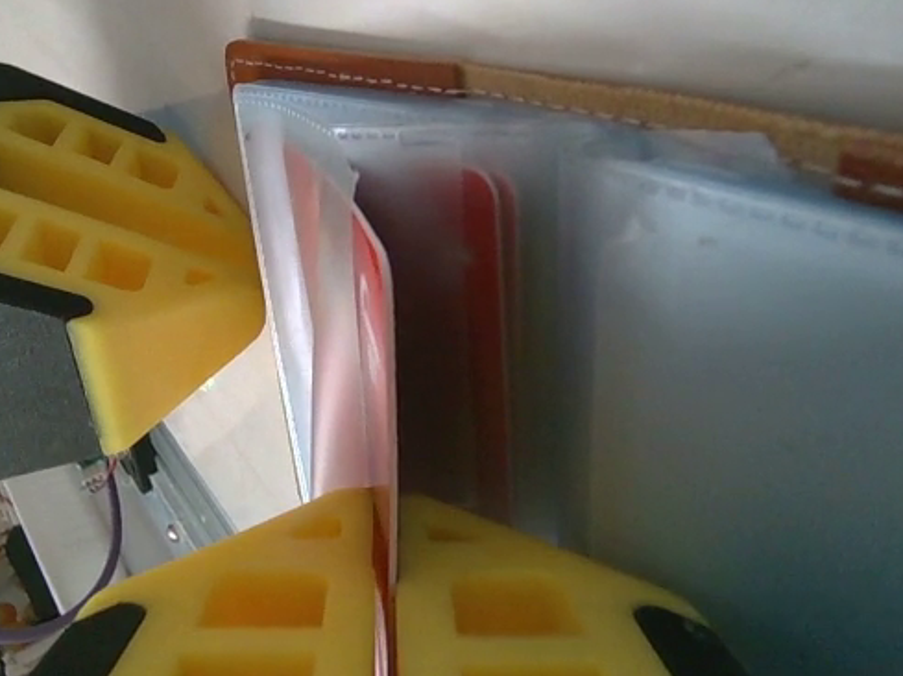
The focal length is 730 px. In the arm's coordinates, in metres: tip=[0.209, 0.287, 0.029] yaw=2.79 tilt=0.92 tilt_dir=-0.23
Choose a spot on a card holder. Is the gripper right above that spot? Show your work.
Card holder: pixel (348, 69)
Spot straight below the gripper: (444, 491)
Error right in the image ≈ -0.035 m
Error up in the image ≈ 0.047 m
Image right, in the arm's axes = (cos(yaw), sin(yaw)) = (cos(2.79), sin(2.79)) = (-0.939, 0.344)
Image up, in the arm's axes = (-sin(yaw), cos(yaw)) = (-0.344, -0.939)
Move = error right × image right + error up × image up = -0.035 × (-0.939, 0.344) + 0.047 × (-0.344, -0.939) = (0.017, -0.056) m
New position = tip + move = (0.209, 0.287) + (0.017, -0.056) = (0.226, 0.231) m
Distance to move = √(0.017² + (-0.056)²) = 0.059 m
Lined up (within 0.02 m)? 0.059 ≥ 0.02, so no
